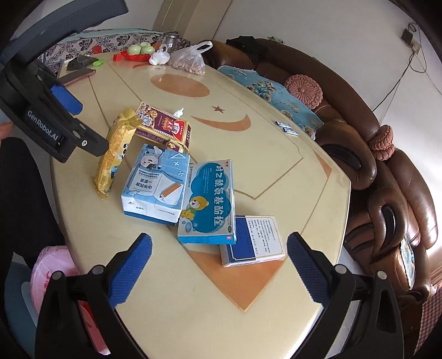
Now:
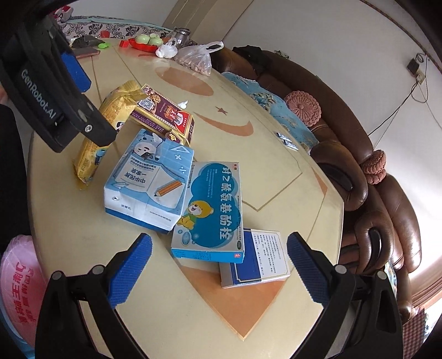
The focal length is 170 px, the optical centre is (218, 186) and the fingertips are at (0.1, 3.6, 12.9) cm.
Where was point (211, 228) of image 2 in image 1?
[207, 217]
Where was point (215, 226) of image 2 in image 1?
[210, 215]
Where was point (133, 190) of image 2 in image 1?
[143, 195]
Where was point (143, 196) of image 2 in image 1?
[151, 199]
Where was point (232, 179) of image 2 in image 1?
[224, 175]
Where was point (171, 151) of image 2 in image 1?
[170, 159]
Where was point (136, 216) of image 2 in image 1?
[149, 214]
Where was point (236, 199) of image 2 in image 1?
[227, 191]
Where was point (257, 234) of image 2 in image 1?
[252, 219]
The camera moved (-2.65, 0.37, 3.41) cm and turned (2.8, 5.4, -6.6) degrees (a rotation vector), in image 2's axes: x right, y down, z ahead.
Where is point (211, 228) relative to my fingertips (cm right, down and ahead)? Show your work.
Same point in image 1: (207, 217)
Lens distortion: small
With the camera's turn undone = (207, 217) rotated by (-2.8, -5.4, 6.6) degrees = (187, 224)
Shift in x = 187 - 211 = -24 px
Pixels from centre = 187 - 218 = -31 px
Depth = (focal length × move right - pixels from centre × move ahead) / shift = (170 × (-2.65) - (-31) × 3.41) / (-24) = (-450.5 - (-105.71)) / (-24) = -344.79 / (-24) = 14.4 cm
Right of the camera = (x - centre x) × depth / focal length = (211 - 218) × 14.4 / 170 = -0.6 cm
Down from the camera = (y - centre y) × depth / focal length = (228 - 186) × 14.4 / 170 = 3.6 cm
From the fingertips = (right, down, depth) - fingertips = (-0.6, 3.6, 14.4) - (0.1, 3.6, 12.9) = (-0.7, 0.0, 1.5) cm
Would the fingertips close on that exact spot? maybe
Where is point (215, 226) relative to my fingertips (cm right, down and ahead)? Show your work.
Same point in image 1: (210, 215)
Lens distortion: small
With the camera's turn undone = (210, 215) rotated by (-2.8, -5.4, 6.6) degrees = (190, 222)
Shift in x = 190 - 215 = -25 px
Pixels from centre = 190 - 218 = -28 px
Depth = (focal length × move right - pixels from centre × move ahead) / shift = (170 × (-2.65) - (-28) × 3.41) / (-25) = (-450.5 - (-95.48)) / (-25) = -355.02 / (-25) = 14.2 cm
Right of the camera = (x - centre x) × depth / focal length = (215 - 218) × 14.2 / 170 = -0.3 cm
Down from the camera = (y - centre y) × depth / focal length = (226 - 186) × 14.2 / 170 = 3.3 cm
From the fingertips = (right, down, depth) - fingertips = (-0.3, 3.3, 14.2) - (0.1, 3.6, 12.9) = (-0.4, -0.3, 1.3) cm
Would the fingertips close on that exact spot? maybe
